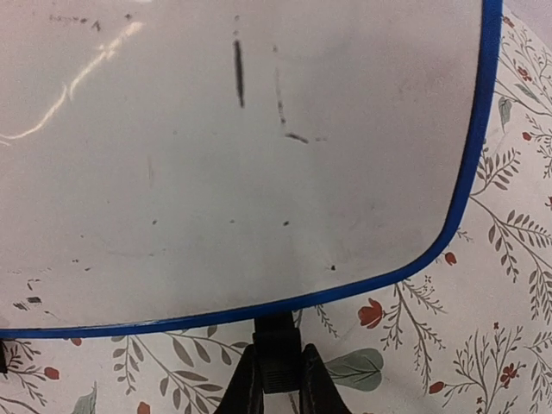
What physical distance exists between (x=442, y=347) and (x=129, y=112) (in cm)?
14.4

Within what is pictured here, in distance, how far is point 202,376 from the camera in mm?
101

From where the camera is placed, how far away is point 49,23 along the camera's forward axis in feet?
0.12

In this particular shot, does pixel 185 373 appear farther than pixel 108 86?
Yes

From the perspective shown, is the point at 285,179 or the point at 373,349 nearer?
the point at 285,179

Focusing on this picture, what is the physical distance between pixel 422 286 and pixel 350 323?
0.119ft

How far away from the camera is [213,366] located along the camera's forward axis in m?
0.10

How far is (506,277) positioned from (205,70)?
0.16 meters

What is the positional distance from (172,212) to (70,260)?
1.50 inches

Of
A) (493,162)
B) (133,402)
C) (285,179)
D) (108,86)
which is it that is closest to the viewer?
(108,86)

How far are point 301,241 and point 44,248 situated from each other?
0.250ft

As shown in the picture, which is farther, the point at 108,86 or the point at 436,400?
the point at 436,400

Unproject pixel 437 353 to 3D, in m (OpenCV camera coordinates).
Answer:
(0.072, 0.067, 0.108)

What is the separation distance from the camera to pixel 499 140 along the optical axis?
0.14 m

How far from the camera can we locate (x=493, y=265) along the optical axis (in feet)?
0.39

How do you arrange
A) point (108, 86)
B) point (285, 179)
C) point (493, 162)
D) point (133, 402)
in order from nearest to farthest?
point (108, 86) → point (285, 179) → point (133, 402) → point (493, 162)

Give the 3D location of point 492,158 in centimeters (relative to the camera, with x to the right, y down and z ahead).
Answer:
(12.2, -2.7, 13.5)

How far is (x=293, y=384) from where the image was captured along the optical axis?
7.0 centimetres

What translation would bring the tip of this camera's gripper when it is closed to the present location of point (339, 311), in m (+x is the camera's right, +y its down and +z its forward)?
(0.023, -0.010, 0.018)

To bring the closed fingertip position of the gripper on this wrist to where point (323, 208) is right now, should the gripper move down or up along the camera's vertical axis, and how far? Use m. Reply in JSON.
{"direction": "up", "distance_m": 0.052}

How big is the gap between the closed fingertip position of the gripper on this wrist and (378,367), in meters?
0.04

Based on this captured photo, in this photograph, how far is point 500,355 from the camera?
0.11 meters

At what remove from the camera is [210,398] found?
0.10 meters

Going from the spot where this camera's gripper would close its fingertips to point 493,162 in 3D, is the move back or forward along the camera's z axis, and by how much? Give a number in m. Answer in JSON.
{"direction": "forward", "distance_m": 0.041}

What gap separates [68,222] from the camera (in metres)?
0.06

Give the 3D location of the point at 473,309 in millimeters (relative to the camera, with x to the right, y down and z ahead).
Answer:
(94, 50, 114)
